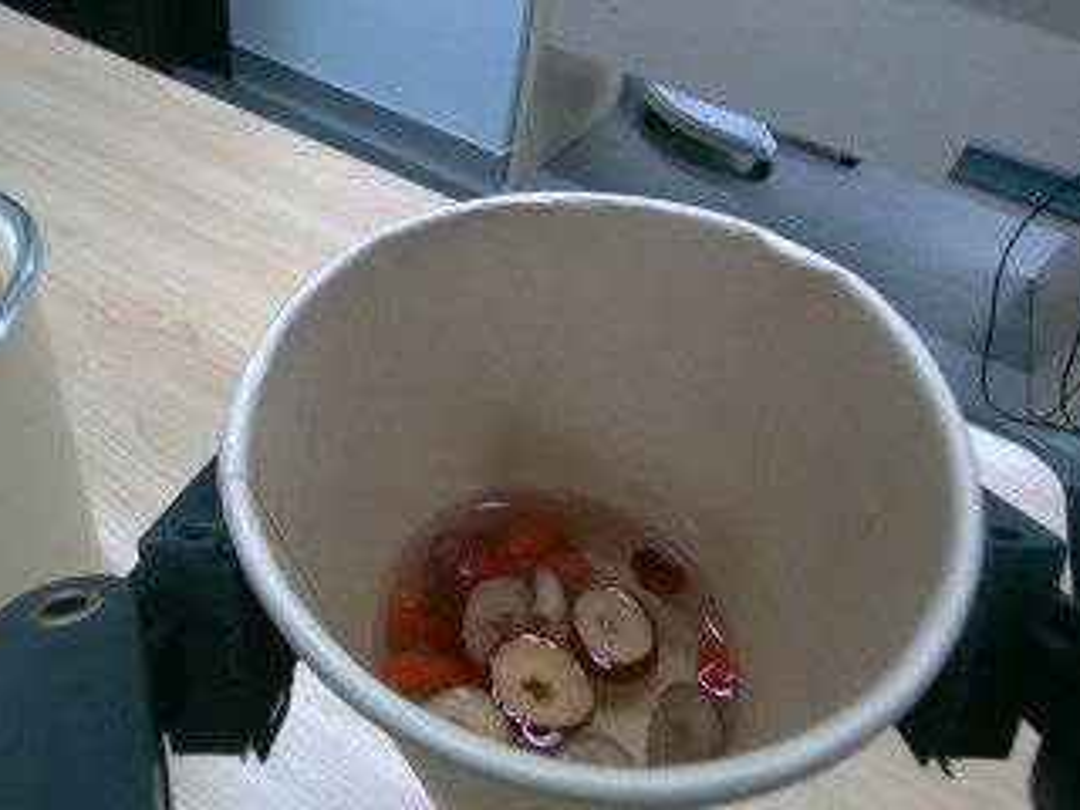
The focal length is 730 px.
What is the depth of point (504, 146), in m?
1.601
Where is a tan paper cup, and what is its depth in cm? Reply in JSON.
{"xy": [609, 349], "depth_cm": 12.3}
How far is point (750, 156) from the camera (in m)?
1.918
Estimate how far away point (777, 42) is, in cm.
123.5
